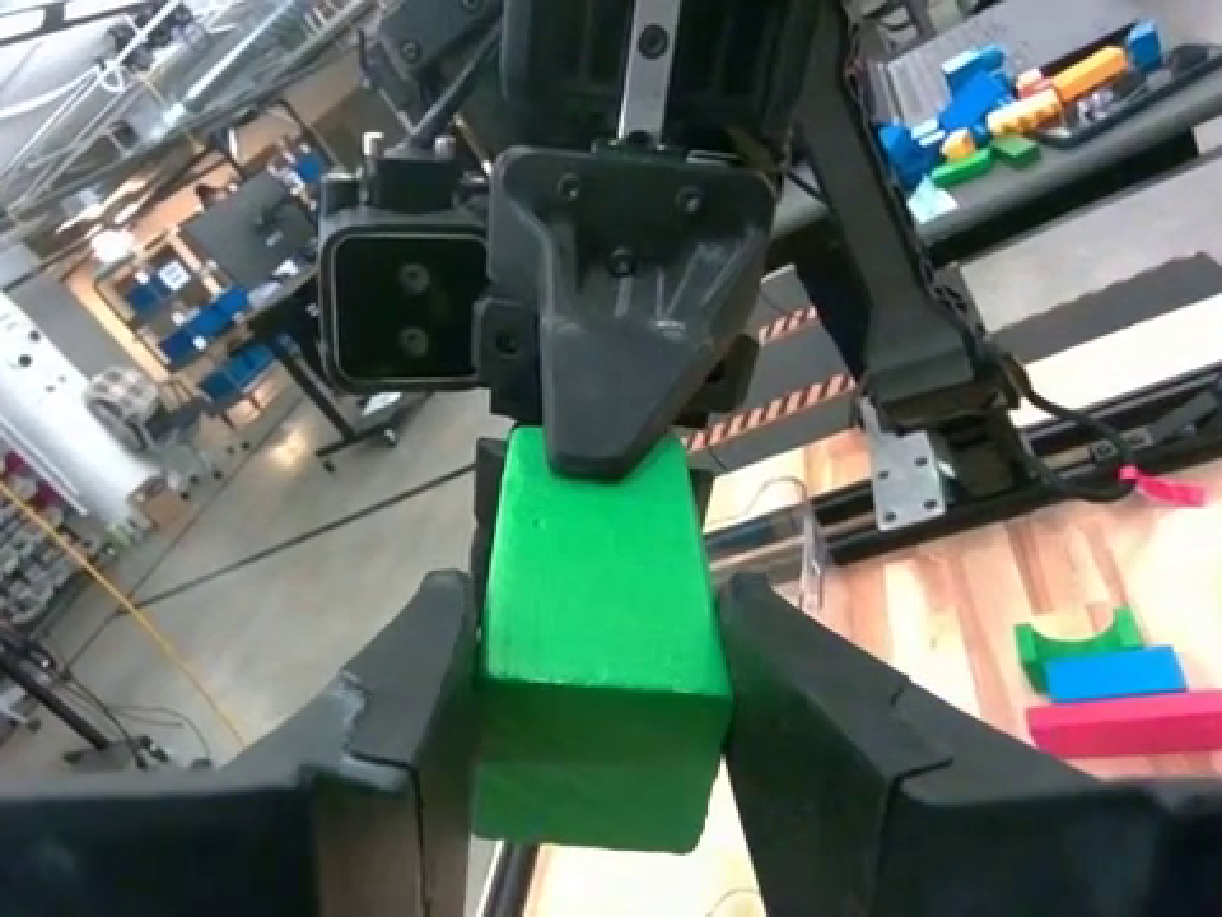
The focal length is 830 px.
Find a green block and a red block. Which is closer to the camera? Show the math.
Green block: at (604, 686), depth: about 9.1 cm
Red block: at (1164, 724), depth: about 40.3 cm
Comparison: 9.1 < 40.3
Closer: green block
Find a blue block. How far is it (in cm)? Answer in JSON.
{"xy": [1129, 673], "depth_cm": 42.5}
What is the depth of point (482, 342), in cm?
21.3
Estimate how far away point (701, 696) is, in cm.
9.1
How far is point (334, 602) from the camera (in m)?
3.378
